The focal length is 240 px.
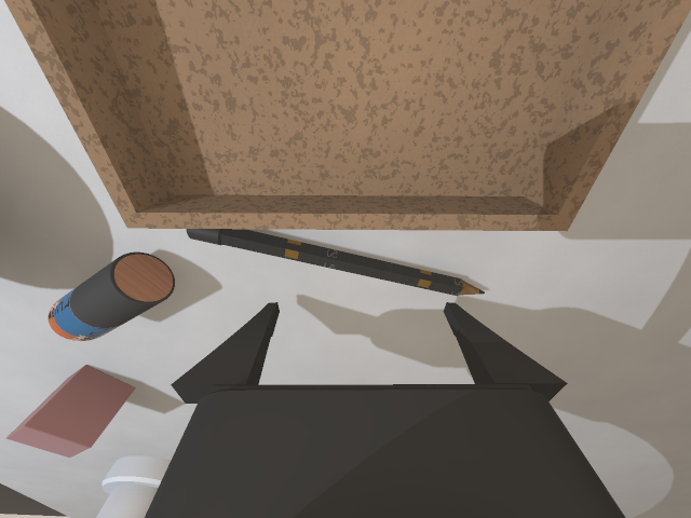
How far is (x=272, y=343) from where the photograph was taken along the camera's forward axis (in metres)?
0.154

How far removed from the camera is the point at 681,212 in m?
0.103

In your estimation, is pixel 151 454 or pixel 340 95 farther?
pixel 151 454

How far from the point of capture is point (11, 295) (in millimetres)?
134

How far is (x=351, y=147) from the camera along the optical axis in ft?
0.290

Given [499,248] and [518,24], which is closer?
[518,24]

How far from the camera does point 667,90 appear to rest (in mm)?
80

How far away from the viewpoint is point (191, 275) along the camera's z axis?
0.411 ft

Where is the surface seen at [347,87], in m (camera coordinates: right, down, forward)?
(0.001, -0.056, 0.079)

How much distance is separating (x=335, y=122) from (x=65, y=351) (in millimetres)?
228

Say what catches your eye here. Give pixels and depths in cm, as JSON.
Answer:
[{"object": "pencil", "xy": [334, 259], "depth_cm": 10.8}, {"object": "block", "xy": [73, 413], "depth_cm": 15.3}, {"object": "battery", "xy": [112, 297], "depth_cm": 9.9}]

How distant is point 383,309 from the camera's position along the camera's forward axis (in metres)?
0.137

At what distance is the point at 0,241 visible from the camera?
0.379ft

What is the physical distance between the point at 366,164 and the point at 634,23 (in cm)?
7.5

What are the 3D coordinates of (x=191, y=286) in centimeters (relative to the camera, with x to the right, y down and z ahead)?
(-8.3, 1.5, 12.9)

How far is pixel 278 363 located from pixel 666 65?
0.719ft

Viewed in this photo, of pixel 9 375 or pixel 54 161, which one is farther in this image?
pixel 9 375

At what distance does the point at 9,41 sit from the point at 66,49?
0.130 ft
